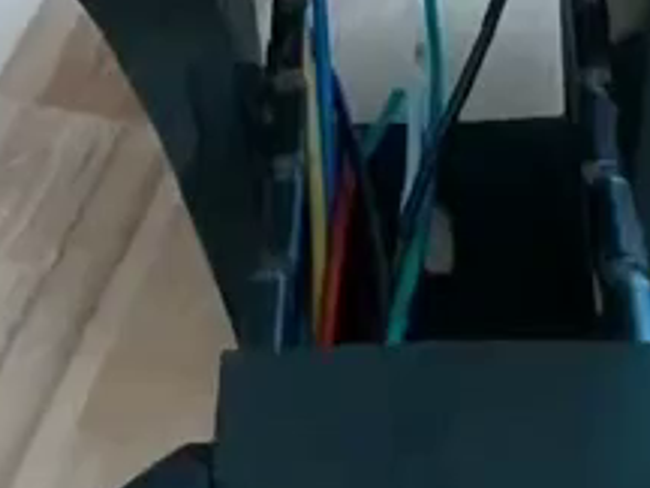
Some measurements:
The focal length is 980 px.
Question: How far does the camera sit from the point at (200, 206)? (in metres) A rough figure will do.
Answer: 0.14 m

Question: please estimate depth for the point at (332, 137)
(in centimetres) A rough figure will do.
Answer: 15 cm

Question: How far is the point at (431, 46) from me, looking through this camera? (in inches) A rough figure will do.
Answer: 8 in

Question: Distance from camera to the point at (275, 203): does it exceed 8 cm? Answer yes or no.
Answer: yes

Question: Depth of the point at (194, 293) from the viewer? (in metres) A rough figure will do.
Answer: 0.17 m

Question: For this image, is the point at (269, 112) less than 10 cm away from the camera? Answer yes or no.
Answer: no

